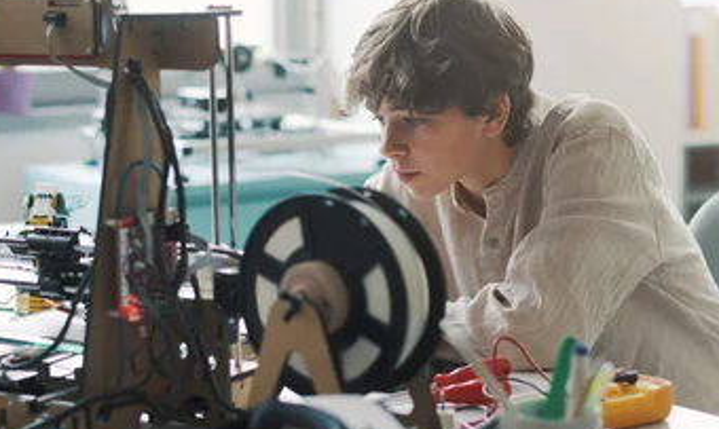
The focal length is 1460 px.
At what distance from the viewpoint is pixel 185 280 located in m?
1.45

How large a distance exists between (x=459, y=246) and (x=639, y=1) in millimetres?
1721

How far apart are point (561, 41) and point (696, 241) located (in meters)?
1.43

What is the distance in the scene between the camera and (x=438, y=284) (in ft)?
4.08

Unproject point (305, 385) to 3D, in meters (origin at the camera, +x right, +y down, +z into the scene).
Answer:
(-0.05, 0.15, 1.28)

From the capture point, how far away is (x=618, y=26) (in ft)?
11.5

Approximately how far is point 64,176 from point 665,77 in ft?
4.89

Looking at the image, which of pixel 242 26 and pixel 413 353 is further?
pixel 242 26

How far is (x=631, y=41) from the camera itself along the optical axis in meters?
3.53

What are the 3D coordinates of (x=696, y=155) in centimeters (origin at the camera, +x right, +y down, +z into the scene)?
(89, -16, 386)

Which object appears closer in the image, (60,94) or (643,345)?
(643,345)

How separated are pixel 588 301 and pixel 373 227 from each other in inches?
21.6

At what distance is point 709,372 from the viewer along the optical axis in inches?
72.5

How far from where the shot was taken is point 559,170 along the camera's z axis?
181 centimetres

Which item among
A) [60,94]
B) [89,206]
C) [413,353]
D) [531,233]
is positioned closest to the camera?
[413,353]

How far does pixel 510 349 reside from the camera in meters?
1.65

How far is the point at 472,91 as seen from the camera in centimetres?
180

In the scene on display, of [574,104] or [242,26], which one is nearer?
[574,104]

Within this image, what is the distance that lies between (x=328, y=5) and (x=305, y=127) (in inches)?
28.1

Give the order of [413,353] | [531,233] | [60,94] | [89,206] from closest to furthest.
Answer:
[413,353]
[89,206]
[531,233]
[60,94]

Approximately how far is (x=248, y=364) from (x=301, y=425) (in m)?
0.41

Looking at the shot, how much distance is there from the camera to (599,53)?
3505 mm

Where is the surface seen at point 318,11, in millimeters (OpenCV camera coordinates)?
(-106, -522, 3750)
